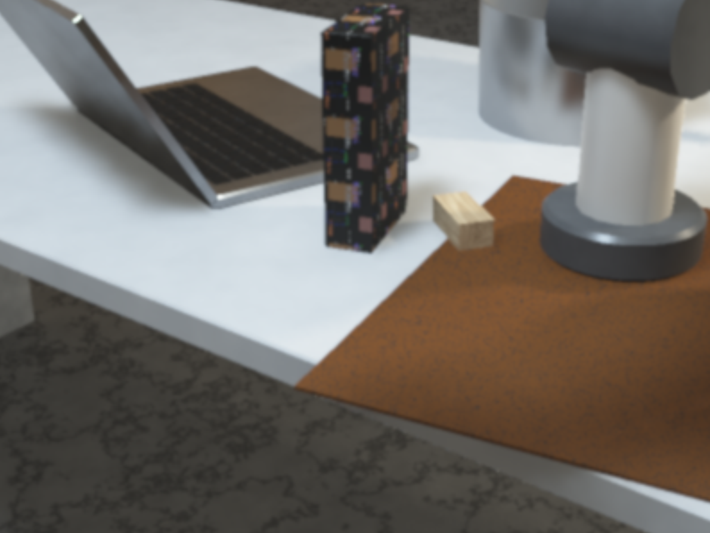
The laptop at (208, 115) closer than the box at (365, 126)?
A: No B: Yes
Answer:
A
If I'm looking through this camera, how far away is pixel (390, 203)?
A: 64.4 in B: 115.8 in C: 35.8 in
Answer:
C
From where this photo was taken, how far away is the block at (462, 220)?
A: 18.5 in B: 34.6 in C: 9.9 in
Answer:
B
